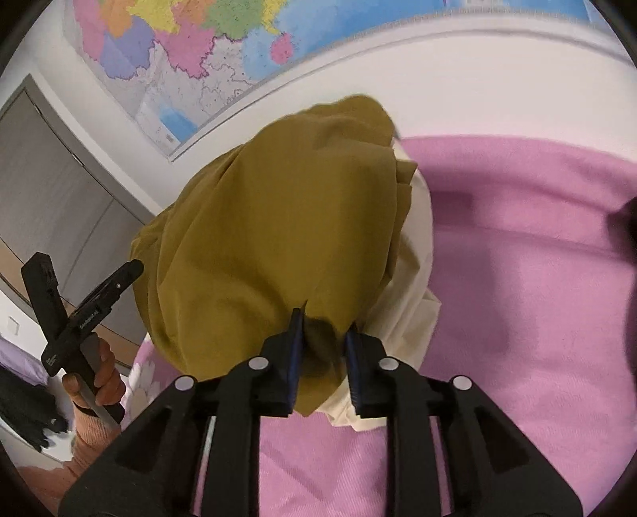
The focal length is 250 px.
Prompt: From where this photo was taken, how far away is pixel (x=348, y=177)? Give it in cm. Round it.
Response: 10 cm

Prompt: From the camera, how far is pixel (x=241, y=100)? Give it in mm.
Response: 220 mm

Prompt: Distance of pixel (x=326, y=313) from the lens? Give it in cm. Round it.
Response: 10 cm

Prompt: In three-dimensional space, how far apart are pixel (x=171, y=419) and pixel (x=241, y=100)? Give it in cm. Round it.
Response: 28 cm

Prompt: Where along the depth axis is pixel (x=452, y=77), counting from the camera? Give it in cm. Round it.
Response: 11 cm

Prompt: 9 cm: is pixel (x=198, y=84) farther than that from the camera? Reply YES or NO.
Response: YES

